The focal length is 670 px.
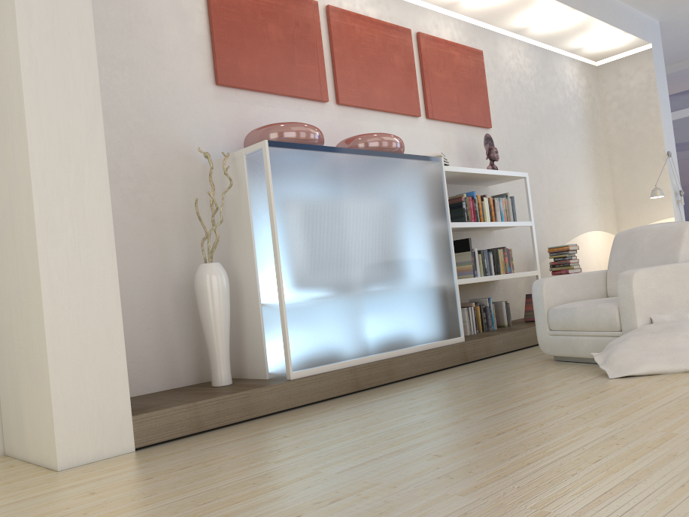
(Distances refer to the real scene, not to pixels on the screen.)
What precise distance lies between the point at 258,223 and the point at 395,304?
1.12 m

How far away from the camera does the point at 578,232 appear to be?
25.6ft

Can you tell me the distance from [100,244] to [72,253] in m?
0.14

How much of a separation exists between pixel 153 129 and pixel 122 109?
8.5 inches

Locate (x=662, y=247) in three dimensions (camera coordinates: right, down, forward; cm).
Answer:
(210, -7, 437)

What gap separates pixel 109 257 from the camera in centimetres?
313

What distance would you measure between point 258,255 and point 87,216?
114 cm

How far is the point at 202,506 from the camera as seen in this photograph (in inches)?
83.6

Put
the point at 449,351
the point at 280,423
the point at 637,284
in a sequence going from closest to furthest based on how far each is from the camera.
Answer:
the point at 280,423
the point at 637,284
the point at 449,351

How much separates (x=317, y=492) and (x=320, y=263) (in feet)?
6.80

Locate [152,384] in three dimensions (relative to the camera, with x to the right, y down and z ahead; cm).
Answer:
(-114, 74, 396)

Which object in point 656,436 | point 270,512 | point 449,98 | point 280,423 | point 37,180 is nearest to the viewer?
point 270,512

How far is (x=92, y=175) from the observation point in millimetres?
3125

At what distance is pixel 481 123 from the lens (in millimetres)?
6594

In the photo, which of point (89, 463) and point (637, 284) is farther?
point (637, 284)

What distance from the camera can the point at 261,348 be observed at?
4.00 m

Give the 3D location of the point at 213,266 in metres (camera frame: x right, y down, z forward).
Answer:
(-0.77, 0.05, 3.91)

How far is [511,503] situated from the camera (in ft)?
5.98

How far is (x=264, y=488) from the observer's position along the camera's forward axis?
7.40ft

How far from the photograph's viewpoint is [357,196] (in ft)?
14.3

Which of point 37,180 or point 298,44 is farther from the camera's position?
point 298,44

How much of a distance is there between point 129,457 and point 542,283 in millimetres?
2924

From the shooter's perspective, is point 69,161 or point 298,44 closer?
point 69,161
